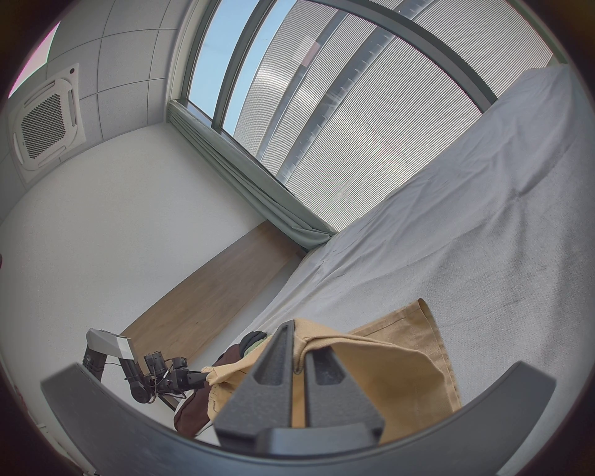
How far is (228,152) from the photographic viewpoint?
1214 millimetres

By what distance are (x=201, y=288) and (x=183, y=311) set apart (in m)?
0.178

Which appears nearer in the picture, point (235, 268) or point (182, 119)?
point (235, 268)

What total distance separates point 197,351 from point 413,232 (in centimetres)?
111.9

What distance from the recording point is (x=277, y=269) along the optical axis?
3.973 ft

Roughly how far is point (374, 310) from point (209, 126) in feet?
6.060

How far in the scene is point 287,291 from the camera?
0.841 m

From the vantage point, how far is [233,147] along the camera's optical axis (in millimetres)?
1227

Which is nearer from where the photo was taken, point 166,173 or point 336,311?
point 336,311

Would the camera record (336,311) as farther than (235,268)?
No

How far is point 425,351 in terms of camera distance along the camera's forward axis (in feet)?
0.374

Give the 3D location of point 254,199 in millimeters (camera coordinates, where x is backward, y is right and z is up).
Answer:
(-1299, -352, 329)

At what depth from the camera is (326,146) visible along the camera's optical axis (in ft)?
3.176

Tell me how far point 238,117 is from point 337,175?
1.087m

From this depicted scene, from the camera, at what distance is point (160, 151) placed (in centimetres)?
123.6

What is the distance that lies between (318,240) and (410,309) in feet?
3.373

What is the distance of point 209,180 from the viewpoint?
1.357 m

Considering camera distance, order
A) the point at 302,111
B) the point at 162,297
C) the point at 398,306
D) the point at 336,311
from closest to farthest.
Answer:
the point at 398,306, the point at 336,311, the point at 162,297, the point at 302,111

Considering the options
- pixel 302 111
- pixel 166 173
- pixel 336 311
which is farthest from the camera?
pixel 166 173

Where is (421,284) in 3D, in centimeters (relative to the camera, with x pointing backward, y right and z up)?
(-20.6, 19.3, -7.0)

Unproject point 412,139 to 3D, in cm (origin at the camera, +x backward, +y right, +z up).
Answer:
(-68.1, 64.2, 54.6)

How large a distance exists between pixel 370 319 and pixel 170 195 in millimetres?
1540

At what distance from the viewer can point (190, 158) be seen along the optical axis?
4.492 feet
